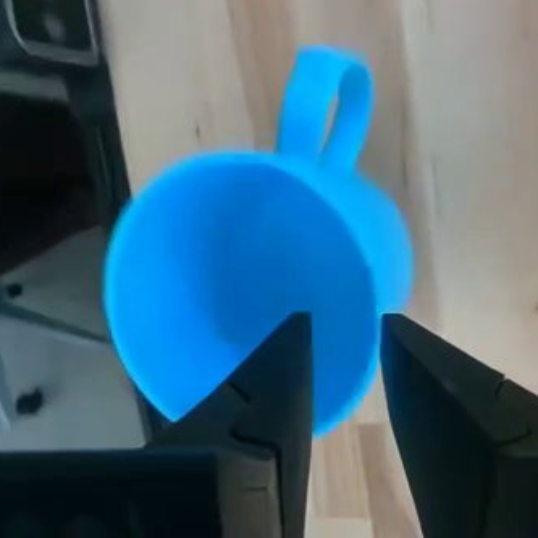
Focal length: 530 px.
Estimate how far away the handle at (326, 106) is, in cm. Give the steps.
Physical span ≈ 3.0 cm
Edge pixels: (315, 157), (340, 50)
Apparent span = √((340 - 315)² + (157 - 50)²) = 110 px
Distance = focal length × physical span / apparent span = 530 × 3.0 / 110 = 14.5 cm
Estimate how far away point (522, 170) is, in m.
0.20
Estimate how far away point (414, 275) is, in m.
0.22
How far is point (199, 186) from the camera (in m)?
0.16
